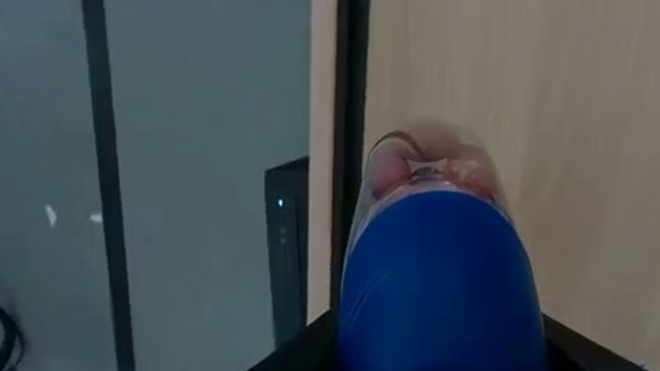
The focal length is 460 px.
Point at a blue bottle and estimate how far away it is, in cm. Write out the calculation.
Pixel: (433, 338)
Edge pixels: (339, 319), (540, 310)
Span in the image = sqrt((540 - 339)^2 + (319 - 310)^2) = 201 px
Physical span ≈ 3.7 cm
Distance from the camera = focal length * physical span / span in the image = 460 * 3.7 / 201 = 8.5 cm
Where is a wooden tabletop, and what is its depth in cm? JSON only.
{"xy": [625, 166], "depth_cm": 18.5}
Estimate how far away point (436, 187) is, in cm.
9.1
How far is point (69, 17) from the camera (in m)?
1.24
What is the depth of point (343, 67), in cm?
23.1
